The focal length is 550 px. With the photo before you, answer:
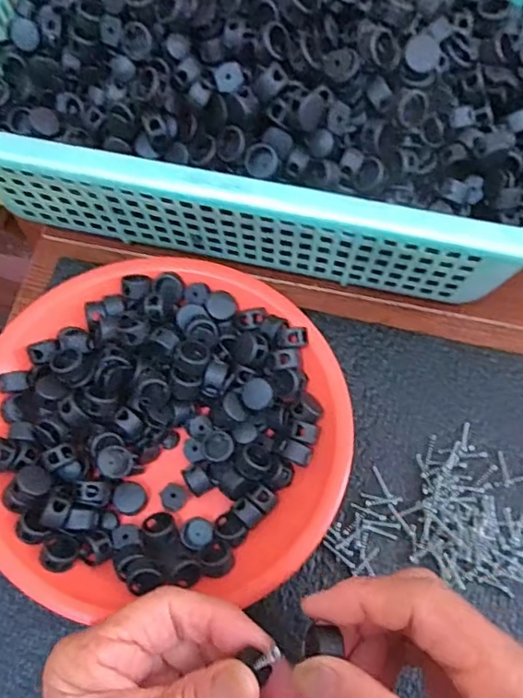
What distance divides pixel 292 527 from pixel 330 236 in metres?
0.153

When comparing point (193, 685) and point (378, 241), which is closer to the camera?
point (193, 685)

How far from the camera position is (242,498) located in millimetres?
272

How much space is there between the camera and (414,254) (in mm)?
298

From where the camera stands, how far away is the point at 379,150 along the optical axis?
30.4 centimetres

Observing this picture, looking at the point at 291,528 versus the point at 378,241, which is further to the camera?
the point at 378,241

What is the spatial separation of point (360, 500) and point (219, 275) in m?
0.150

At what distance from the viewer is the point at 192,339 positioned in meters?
0.290

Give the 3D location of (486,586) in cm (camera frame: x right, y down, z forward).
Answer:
(11.7, 12.6, 27.1)

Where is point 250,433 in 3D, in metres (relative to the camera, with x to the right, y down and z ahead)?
(-0.006, 0.048, 0.286)

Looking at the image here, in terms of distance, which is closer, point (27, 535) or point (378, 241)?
point (27, 535)

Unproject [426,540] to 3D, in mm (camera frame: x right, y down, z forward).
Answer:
(87, 103, 277)

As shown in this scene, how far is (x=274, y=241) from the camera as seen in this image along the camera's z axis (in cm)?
32.2

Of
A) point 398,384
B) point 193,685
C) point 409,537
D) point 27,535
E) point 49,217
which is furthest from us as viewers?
point 49,217

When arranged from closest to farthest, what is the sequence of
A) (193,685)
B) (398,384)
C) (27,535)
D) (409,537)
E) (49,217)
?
(193,685), (27,535), (409,537), (398,384), (49,217)

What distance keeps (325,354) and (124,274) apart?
12.0 cm

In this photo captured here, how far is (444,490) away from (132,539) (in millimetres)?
166

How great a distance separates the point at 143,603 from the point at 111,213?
0.726 ft

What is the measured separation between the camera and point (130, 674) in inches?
7.60

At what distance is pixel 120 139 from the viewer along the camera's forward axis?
0.325 meters

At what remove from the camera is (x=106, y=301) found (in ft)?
1.019

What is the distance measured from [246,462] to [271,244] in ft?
0.418

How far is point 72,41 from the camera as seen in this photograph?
1.107 feet
